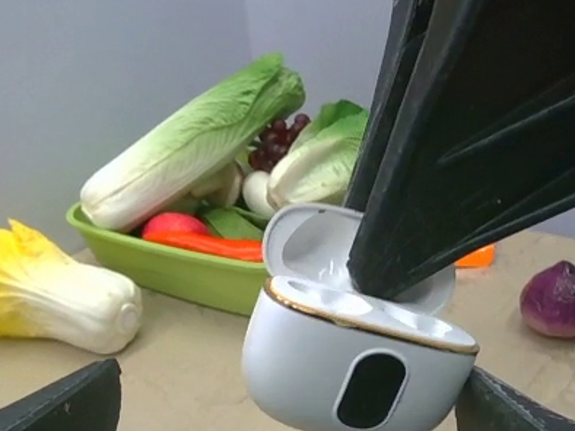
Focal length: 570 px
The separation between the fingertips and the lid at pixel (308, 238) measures 38 mm.
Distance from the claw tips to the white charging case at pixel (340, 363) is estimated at 34 mm.
